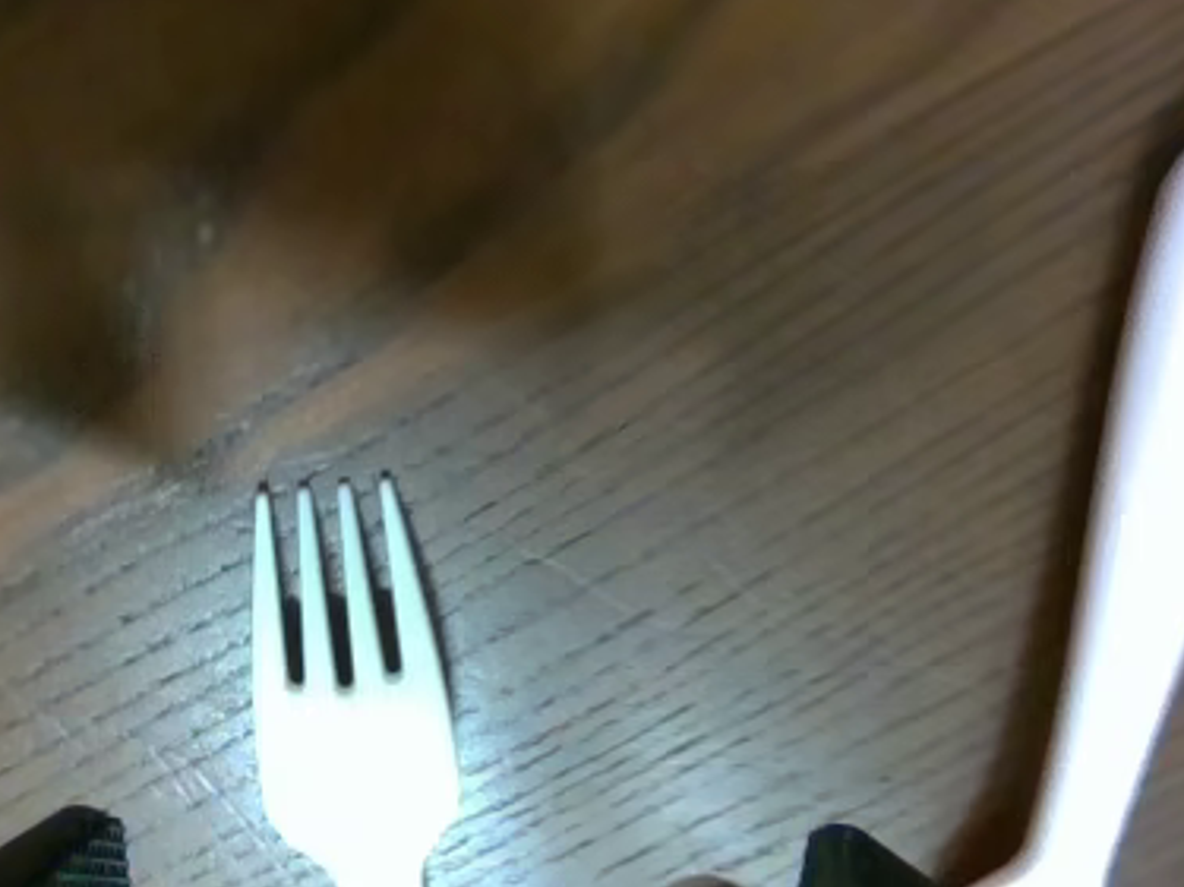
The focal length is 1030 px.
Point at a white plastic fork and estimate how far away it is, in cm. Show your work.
Pixel: (355, 733)
Opposite edges: (262, 797), (454, 781)
Apparent span = sqrt((454 - 262)^2 + (797 - 781)^2) = 193 px
True span ≈ 2.7 cm
Distance from the camera = focal length * true span / apparent span = 1030 * 2.7 / 193 = 14.4 cm
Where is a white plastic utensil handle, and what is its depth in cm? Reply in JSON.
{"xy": [1176, 528], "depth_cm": 13.7}
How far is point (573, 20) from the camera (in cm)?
11.3
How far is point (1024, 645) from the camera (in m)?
0.146
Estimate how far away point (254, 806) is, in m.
0.148
